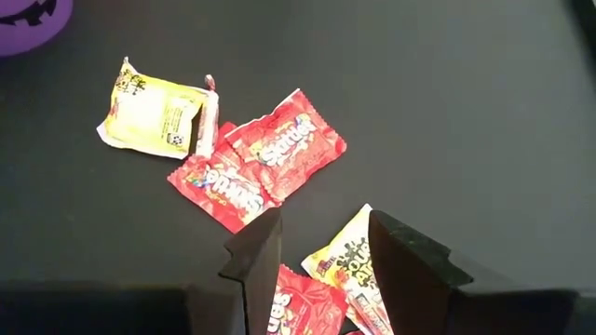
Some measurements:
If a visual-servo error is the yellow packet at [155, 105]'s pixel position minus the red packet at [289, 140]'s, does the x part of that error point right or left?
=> Left
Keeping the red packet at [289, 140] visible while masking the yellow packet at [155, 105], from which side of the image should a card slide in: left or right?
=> Left
